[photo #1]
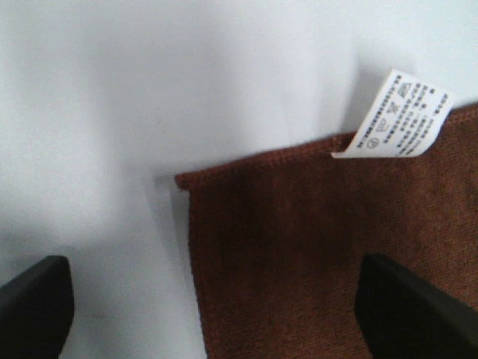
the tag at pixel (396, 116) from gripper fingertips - 3.0 inches
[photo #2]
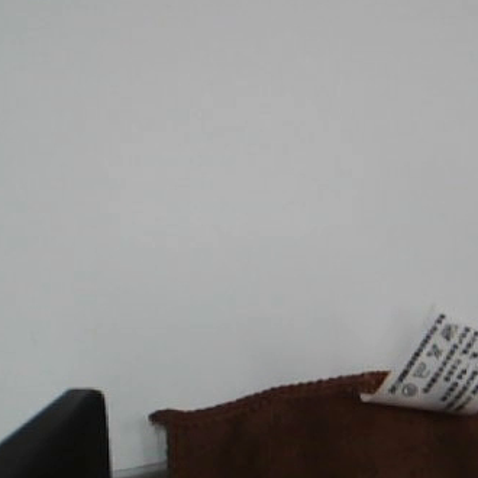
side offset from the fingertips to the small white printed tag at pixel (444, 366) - 1.5 inches right
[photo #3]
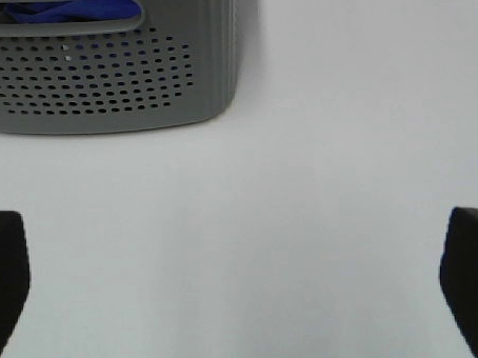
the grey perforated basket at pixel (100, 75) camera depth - 15.0 inches
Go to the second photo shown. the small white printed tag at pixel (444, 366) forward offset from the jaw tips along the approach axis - 2.6 inches
